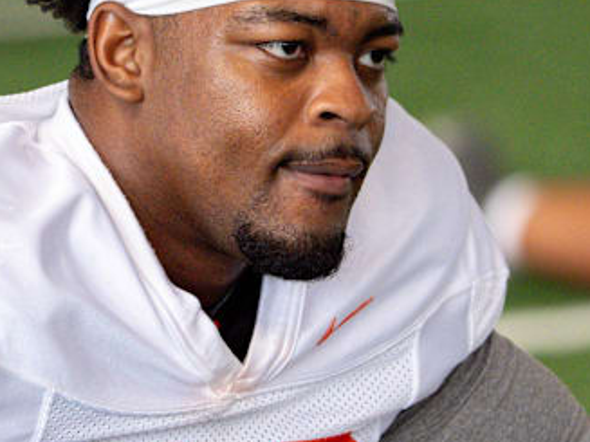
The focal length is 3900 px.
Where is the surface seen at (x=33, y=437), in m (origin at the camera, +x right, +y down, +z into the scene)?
(-0.20, 0.17, 3.04)

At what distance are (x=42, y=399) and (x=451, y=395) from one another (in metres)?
0.71

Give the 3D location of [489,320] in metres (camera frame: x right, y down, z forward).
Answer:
(0.18, 0.09, 3.63)

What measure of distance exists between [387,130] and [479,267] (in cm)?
16

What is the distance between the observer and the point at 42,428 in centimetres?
305

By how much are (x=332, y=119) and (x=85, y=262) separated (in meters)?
0.25

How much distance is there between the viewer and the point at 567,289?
700 centimetres

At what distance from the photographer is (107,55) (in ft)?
10.9

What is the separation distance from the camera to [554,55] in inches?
382

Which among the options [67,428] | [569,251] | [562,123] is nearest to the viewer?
[67,428]

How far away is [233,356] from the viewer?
3325 millimetres

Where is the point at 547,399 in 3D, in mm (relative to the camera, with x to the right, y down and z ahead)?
(238, 168, 3664)

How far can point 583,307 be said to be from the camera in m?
6.83

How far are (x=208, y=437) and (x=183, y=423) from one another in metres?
0.07

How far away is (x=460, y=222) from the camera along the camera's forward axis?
11.9 feet

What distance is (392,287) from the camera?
3.53m

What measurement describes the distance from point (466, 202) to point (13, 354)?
0.84 meters

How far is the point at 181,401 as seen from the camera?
10.6ft

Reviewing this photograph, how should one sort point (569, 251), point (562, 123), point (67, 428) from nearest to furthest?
point (67, 428) < point (569, 251) < point (562, 123)

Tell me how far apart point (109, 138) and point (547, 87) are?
19.4 feet

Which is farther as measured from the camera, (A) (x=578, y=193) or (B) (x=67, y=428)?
(A) (x=578, y=193)

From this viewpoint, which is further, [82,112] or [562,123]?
[562,123]
